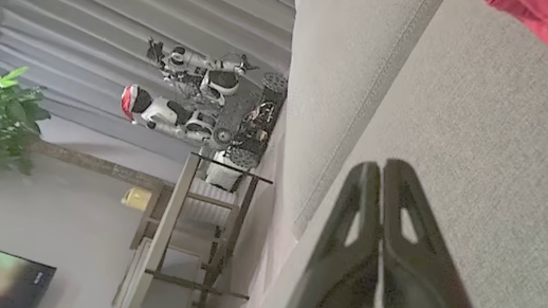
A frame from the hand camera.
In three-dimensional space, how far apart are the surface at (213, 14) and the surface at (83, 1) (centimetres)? Roughly 91.6 cm in a straight line.
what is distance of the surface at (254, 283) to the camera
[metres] Looks like 2.431 m.
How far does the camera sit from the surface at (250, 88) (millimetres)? Approximately 3721 mm.
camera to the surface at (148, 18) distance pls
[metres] Approximately 4.036 m.
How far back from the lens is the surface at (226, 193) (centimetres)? About 396.0 cm from the camera.
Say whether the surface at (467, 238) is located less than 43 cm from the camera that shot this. Yes
